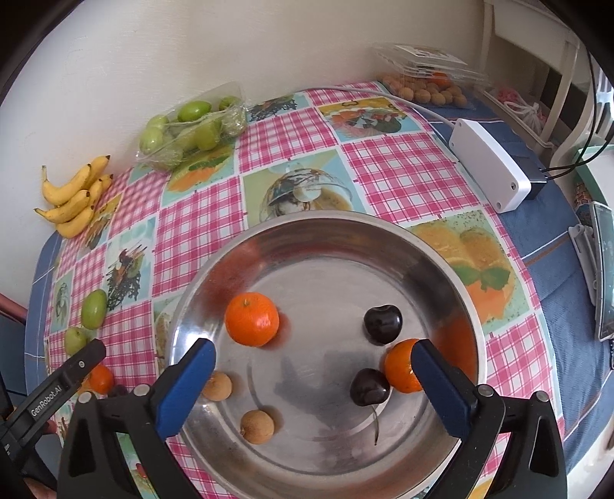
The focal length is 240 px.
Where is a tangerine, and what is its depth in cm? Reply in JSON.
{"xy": [250, 318], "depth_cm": 15.7}
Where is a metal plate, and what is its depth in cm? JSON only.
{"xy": [325, 267], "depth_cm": 19.4}
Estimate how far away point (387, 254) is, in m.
0.175
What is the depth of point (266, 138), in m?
0.281
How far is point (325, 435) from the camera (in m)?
0.146
